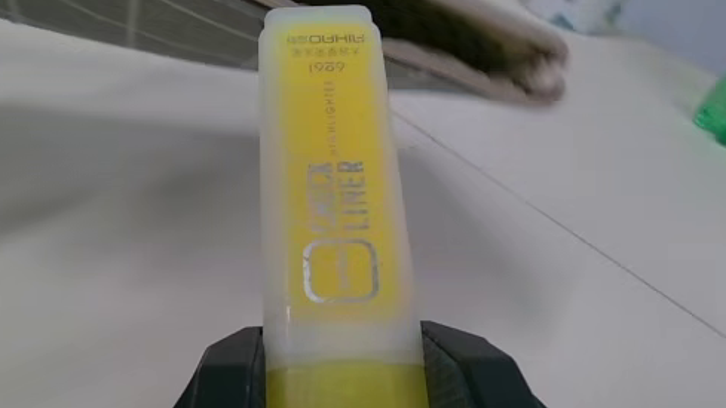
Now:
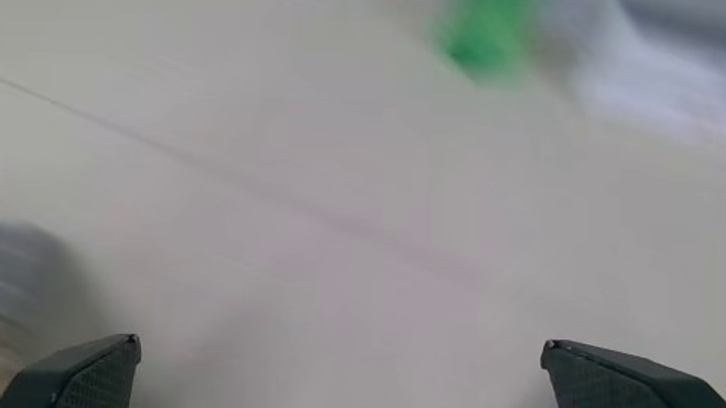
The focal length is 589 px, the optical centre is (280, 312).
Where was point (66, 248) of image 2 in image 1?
hidden
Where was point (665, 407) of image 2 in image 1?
on the gripper
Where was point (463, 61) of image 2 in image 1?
[712, 130]
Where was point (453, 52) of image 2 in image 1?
[703, 119]
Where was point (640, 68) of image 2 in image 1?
out of view
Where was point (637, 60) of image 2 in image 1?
out of view
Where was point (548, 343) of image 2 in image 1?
on the gripper
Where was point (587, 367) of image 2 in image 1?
on the gripper
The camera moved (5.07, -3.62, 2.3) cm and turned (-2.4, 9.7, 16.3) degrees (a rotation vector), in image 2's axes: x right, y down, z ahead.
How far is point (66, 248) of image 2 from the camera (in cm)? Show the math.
Same point in image 1: hidden, so can't triangulate
Depth ~ 23.1 cm
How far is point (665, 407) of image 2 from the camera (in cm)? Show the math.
Same point in image 1: it moves with the camera, so can't triangulate
Depth ~ 7.0 cm
